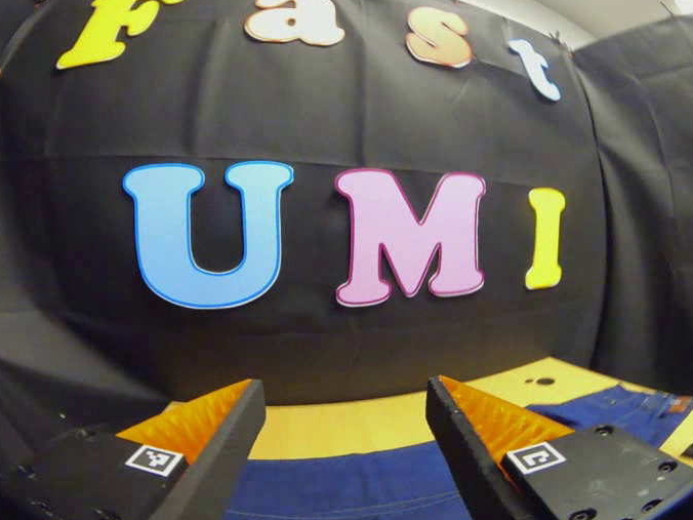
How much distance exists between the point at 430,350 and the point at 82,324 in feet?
2.416

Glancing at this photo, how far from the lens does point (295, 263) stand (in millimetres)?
573

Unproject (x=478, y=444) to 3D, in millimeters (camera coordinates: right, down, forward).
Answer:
(41, 66, 82)

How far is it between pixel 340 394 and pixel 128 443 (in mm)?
654

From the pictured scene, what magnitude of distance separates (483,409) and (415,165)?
54.5 cm

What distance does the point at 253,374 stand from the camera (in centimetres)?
61.2

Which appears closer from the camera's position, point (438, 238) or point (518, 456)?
point (518, 456)

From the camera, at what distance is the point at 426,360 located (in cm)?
66.0

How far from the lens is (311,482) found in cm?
41.1

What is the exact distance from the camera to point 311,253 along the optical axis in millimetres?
574

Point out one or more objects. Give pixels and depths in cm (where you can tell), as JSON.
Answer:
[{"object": "jeans", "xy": [347, 505]}, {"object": "yellow wooden table", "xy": [347, 431], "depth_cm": 59.3}]

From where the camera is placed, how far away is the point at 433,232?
596 millimetres

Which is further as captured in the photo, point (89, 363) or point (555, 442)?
point (89, 363)

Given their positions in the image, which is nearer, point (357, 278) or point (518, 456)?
point (518, 456)

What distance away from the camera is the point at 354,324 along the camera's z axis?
624 mm

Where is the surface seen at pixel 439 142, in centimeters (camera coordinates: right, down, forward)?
(18.0, -25.5, 57.6)

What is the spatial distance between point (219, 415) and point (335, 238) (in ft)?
1.594

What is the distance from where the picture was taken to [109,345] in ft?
1.745
